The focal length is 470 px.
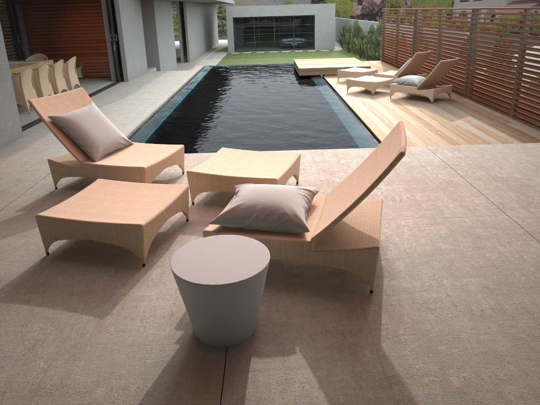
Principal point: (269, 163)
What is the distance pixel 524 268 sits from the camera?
2790 millimetres

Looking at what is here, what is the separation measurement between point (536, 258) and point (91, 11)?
17233 mm

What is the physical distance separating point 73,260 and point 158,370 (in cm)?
127

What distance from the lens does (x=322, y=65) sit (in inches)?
535

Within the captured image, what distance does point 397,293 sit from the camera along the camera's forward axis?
8.46 feet

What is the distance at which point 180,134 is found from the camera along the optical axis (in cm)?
733

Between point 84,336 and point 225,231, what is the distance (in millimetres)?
905

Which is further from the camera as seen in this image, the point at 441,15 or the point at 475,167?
the point at 441,15

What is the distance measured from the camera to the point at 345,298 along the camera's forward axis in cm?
255

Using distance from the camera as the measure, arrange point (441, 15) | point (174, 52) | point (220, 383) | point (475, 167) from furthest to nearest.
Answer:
point (174, 52) → point (441, 15) → point (475, 167) → point (220, 383)

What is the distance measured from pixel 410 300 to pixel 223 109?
7.03 metres

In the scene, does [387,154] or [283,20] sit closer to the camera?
[387,154]

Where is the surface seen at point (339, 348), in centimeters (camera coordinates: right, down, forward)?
(33, 87, 218)

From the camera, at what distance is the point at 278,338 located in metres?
2.26

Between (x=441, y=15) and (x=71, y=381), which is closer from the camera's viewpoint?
(x=71, y=381)

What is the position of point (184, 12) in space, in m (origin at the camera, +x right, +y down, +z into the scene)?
(-4.27, -7.53, 23.24)

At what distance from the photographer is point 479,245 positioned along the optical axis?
3069 mm

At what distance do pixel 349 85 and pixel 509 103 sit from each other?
3524 mm

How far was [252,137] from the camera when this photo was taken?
701cm

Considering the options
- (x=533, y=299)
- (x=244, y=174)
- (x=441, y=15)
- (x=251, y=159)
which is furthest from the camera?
(x=441, y=15)

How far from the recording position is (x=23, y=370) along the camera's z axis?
2101mm

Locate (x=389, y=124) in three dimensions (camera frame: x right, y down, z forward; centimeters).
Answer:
(194, -62, 752)

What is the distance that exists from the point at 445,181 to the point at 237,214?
232 centimetres
